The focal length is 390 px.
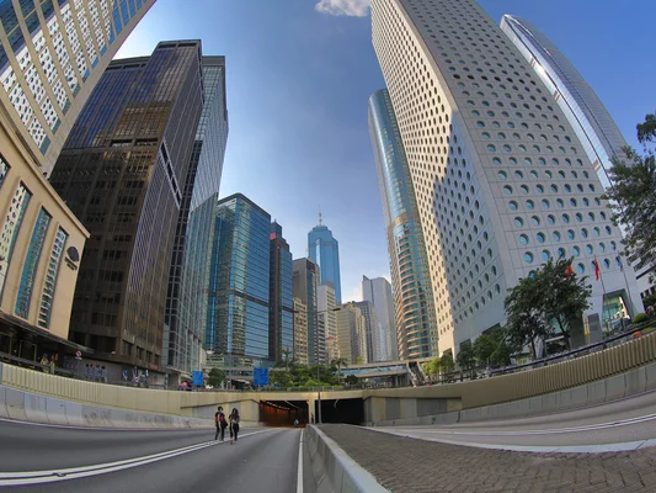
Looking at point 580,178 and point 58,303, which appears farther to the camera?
point 580,178

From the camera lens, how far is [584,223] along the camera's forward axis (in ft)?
216

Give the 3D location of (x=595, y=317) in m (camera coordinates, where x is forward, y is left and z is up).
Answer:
(36.77, -24.65, -6.55)

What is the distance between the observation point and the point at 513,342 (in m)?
41.7

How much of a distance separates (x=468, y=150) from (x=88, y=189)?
7404 cm

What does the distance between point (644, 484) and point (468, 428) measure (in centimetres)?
1812

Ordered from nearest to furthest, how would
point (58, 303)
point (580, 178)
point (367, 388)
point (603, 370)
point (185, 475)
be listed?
1. point (185, 475)
2. point (603, 370)
3. point (58, 303)
4. point (367, 388)
5. point (580, 178)

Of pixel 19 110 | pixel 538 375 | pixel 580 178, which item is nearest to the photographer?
pixel 538 375

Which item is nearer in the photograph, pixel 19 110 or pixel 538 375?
pixel 538 375

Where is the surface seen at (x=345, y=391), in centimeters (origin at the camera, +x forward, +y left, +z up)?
(5560, -240, -2074)

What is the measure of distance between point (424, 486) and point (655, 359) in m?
16.5

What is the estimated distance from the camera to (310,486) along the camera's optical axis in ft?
24.2

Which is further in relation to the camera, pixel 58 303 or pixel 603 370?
pixel 58 303

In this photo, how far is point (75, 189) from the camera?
250 feet

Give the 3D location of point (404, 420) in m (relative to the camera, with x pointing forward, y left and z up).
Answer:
(40.29, -7.83, -17.99)

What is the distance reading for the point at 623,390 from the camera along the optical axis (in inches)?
623

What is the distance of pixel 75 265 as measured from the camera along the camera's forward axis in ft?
169

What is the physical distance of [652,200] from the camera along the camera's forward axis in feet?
77.8

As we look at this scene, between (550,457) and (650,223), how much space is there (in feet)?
86.0

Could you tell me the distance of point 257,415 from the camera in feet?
195

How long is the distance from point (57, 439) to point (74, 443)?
18.1 inches

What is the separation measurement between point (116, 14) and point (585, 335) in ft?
221

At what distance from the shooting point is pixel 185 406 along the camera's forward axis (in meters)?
33.6
